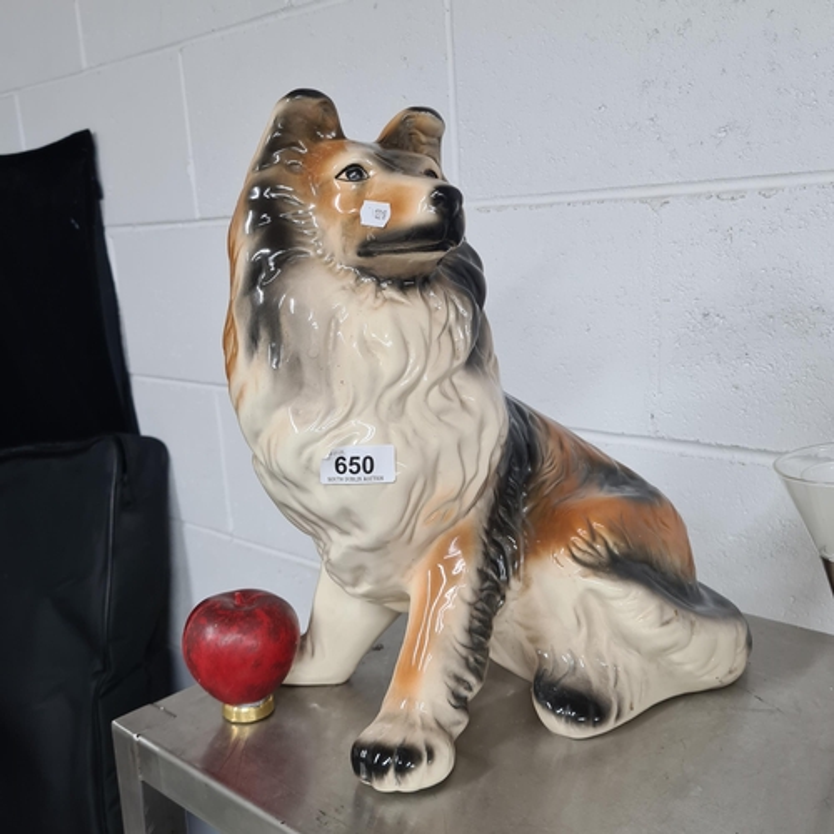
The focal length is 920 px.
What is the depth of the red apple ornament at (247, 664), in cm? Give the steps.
Opposite edges: (240, 589), (240, 723)
Real span: about 11.2 cm
Apparent span = 723 - 589 = 134 px
Distance = focal length * real span / apparent span = 920 * 11.2 / 134 = 76.9 cm
